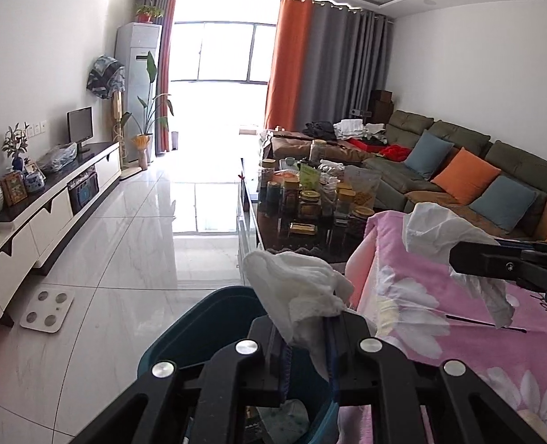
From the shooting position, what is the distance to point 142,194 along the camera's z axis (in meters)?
2.328

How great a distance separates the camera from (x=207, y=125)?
395.8 cm

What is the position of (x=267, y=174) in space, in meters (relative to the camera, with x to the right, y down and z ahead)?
(-0.031, -0.239, 1.377)

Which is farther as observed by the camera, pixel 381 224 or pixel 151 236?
pixel 151 236

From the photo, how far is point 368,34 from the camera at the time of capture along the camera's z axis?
10.009 feet

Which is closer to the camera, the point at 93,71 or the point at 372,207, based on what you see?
the point at 372,207

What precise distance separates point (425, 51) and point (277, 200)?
295.1cm

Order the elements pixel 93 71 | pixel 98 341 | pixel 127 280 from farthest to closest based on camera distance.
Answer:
1. pixel 93 71
2. pixel 127 280
3. pixel 98 341

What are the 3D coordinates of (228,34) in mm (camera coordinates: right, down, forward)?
(-750, -2734, 3294)

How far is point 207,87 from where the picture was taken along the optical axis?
12.105ft

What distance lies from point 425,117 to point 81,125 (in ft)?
11.225

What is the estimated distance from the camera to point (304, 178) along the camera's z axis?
1.259m

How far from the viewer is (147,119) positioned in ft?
9.457

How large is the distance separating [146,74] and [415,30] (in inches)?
133.87

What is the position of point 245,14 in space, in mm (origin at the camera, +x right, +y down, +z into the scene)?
(-501, -2987, 3119)

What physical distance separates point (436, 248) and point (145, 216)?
7.014 ft

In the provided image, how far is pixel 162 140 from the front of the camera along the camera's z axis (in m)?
3.347

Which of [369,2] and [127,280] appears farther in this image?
[369,2]

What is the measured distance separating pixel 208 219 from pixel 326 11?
10.466 ft

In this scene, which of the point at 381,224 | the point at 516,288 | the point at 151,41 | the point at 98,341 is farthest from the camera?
the point at 151,41

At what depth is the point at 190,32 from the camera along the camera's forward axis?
3191 millimetres

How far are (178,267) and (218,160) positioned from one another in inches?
87.89

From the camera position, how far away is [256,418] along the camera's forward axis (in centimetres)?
30.4
